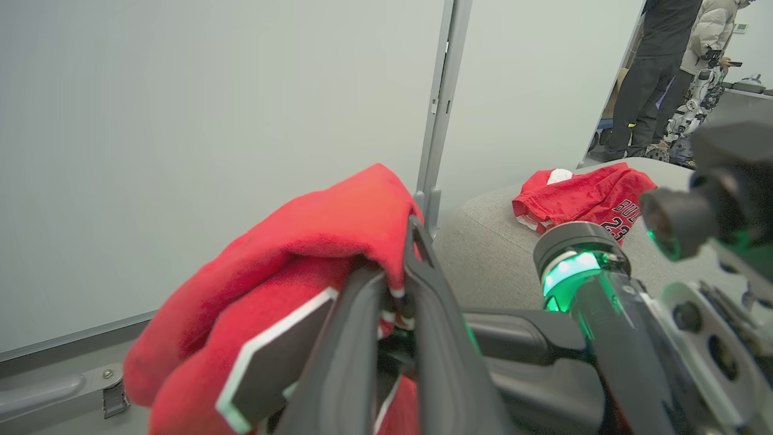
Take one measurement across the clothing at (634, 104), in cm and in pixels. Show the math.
True span ≈ 31.2 cm
Edge pixels: (617, 98), (657, 113)
Span in the image = √((657 - 617)² + (113 - 98)²) = 43 px
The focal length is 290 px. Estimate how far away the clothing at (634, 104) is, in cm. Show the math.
Distance from the camera = focal length · true span / span in the image = 290 · 31.2 / 43 = 210.4 cm
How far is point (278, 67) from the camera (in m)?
0.522
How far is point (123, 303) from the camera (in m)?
0.543
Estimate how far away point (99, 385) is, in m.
0.449
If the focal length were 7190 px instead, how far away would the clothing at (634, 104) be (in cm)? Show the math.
Distance from the camera = focal length · true span / span in the image = 7190 · 31.2 / 43 = 5216.9 cm
